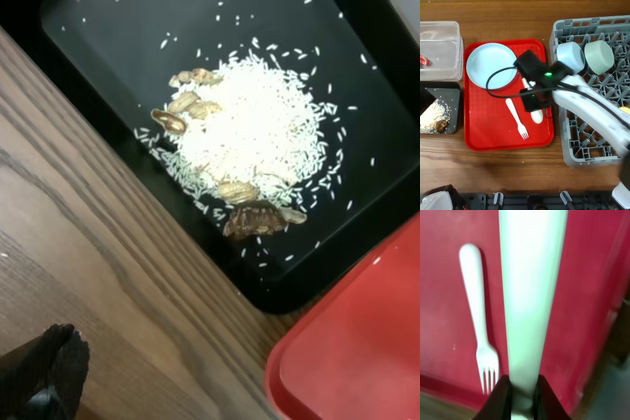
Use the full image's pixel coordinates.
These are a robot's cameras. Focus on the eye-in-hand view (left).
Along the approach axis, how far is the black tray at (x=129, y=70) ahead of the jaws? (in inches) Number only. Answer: 7.7
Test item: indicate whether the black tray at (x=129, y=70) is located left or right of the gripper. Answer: left
